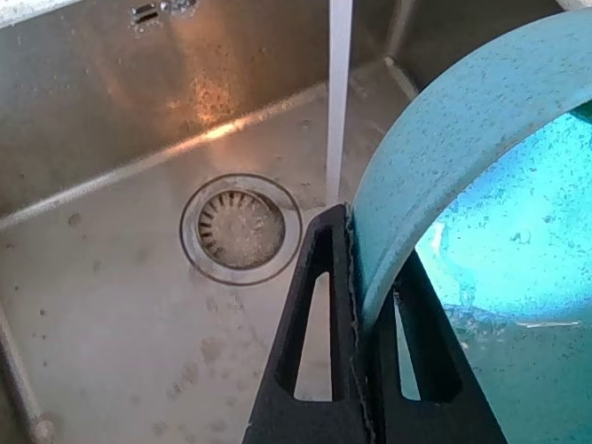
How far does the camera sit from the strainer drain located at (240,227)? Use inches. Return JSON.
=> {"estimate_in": 22.2}
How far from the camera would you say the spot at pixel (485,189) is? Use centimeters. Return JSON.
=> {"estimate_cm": 15.3}
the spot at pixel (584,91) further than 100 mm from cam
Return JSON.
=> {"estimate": false}
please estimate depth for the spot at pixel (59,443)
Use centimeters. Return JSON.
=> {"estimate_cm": 46.7}
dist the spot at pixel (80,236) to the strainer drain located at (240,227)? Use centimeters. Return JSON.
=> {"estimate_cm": 15.2}
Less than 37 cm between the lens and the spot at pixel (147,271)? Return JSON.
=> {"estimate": false}
